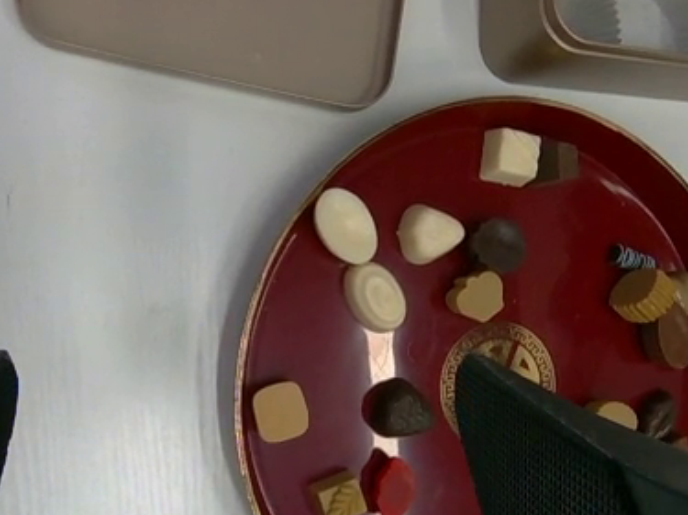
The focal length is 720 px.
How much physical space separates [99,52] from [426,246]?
7.17 inches

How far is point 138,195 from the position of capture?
33.5 cm

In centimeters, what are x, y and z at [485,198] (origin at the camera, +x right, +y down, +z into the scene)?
(7.4, -3.1, 39.8)

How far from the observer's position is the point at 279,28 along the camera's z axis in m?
0.36

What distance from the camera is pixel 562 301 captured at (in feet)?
1.35

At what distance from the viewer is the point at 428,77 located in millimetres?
394

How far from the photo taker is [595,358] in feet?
1.37

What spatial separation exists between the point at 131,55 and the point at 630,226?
0.29 meters

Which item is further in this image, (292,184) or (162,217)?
(292,184)

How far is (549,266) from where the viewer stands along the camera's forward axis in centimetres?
41.1

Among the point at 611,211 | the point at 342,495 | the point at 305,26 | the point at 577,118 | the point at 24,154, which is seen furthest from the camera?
the point at 611,211

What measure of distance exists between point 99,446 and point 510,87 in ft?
0.94

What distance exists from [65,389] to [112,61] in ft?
0.51

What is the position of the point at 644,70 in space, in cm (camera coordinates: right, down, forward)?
(15.3, -9.6, 39.5)

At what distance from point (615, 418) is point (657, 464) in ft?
1.09

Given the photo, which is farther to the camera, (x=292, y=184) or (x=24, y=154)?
(x=292, y=184)

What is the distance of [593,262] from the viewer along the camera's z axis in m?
0.42

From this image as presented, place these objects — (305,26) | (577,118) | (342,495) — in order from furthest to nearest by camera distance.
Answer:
(577,118)
(305,26)
(342,495)

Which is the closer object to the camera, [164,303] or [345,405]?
[164,303]

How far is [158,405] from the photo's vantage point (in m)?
0.33

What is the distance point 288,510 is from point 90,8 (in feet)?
0.85

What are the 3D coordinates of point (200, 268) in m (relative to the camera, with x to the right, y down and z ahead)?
(-0.070, 0.005, 0.344)

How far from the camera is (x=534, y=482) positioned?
0.374 ft
